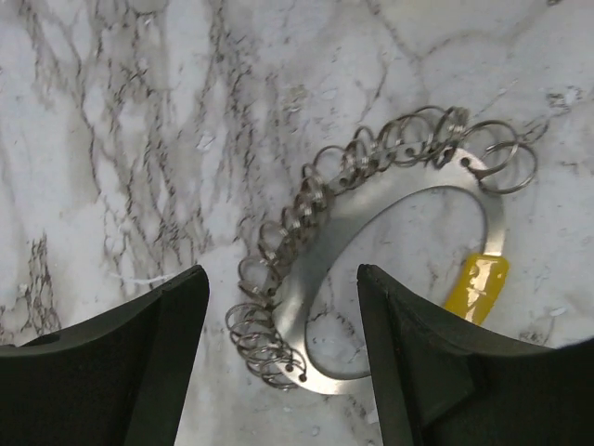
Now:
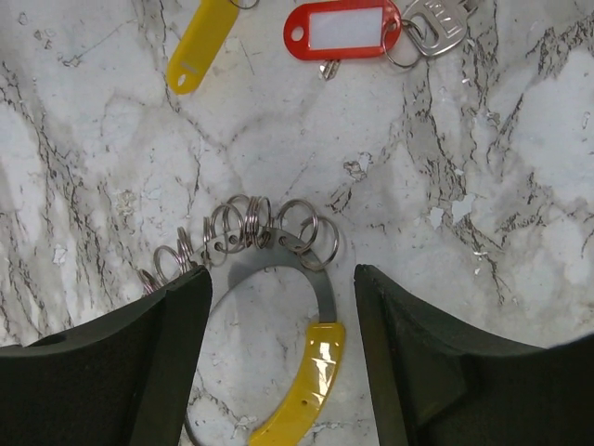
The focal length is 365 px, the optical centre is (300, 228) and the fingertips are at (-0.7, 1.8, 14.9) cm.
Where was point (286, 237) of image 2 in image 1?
[468, 159]
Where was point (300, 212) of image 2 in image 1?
[487, 137]
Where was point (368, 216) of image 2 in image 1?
[562, 153]
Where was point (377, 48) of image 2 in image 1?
out of view
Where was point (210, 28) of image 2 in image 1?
out of view
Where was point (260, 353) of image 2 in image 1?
[406, 277]
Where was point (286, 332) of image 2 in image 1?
[440, 259]
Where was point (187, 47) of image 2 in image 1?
out of view
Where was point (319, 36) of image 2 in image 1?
out of view
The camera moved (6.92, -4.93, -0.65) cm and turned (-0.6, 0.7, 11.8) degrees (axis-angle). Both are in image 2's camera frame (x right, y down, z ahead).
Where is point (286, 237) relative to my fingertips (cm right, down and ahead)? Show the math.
Same point in image 1: (468, 159)
Lens distortion: small
Corrected for the turn = (468, 159) rotated by (0.6, -0.7, -11.8) degrees = (445, 123)
Disparity in x = 445 - 286 = 159 px
Pixels from centre = 445 - 300 = 145 px
Depth = (focal length * move right - pixels from centre * move ahead) / disparity = (365 * 6.92 - 145 * (-0.65)) / 159 = (2525.8 - (-94.25)) / 159 = 2620.05 / 159 = 16.5 cm
Right of the camera = (x - centre x) * depth / focal length = (286 - 300) * 16.5 / 365 = -0.6 cm
Down from the camera = (y - centre y) * depth / focal length = (237 - 228) * 16.5 / 365 = 0.4 cm
From the fingertips = (right, down, depth) - fingertips = (-0.6, 0.4, 16.5) - (-0.7, 1.8, 14.9) = (0.1, -1.4, 1.6) cm
Between the fingers? no
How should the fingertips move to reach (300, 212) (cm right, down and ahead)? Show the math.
Same point in image 1: (487, 137)
Lens distortion: small
Corrected for the turn = (487, 137) rotated by (0.6, -0.7, -11.8) degrees = (459, 98)
Disparity in x = 459 - 300 = 159 px
Pixels from centre = 459 - 300 = 159 px
Depth = (focal length * move right - pixels from centre * move ahead) / disparity = (365 * 6.92 - 159 * (-0.65)) / 159 = (2525.8 - (-103.35)) / 159 = 2629.15 / 159 = 16.5 cm
Right of the camera = (x - centre x) * depth / focal length = (300 - 300) * 16.5 / 365 = 0.0 cm
Down from the camera = (y - centre y) * depth / focal length = (212 - 228) * 16.5 / 365 = -0.7 cm
From the fingertips = (right, down, depth) - fingertips = (0.0, -0.7, 16.5) - (-0.7, 1.8, 14.9) = (0.7, -2.5, 1.6) cm
Between the fingers? no
